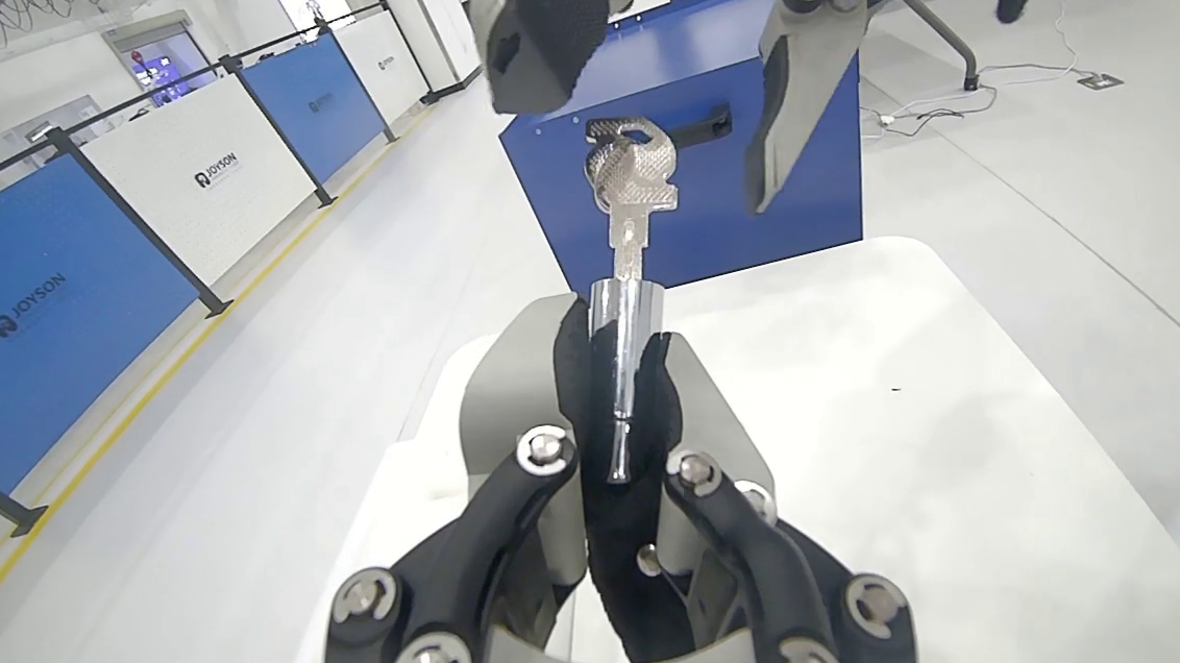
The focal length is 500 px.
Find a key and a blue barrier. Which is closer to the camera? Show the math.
Key: pixel (630, 175), depth ≈ 12.8 cm
Blue barrier: pixel (310, 92), depth ≈ 411.7 cm
Depths: 12.8 < 411.7
Answer: key
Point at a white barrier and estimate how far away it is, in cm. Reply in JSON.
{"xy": [203, 168], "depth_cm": 312.4}
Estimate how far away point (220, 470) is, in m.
1.75
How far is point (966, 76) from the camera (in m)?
2.13
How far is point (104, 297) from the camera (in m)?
2.51
